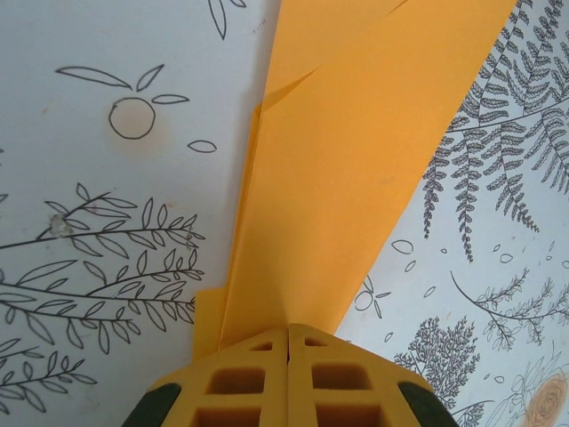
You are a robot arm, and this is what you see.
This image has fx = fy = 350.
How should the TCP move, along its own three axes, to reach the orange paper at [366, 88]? 0.020 m to the right, 0.062 m up, 0.024 m forward
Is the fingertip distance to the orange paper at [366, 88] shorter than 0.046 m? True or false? false
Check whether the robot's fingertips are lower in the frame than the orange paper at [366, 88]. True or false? true
